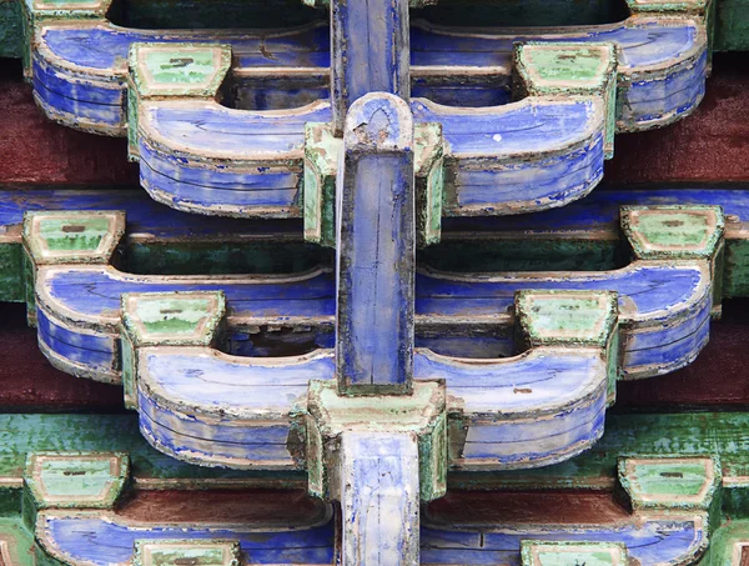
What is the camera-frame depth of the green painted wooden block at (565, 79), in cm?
694.5
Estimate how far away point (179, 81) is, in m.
6.941
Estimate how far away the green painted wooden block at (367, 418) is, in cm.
629.3
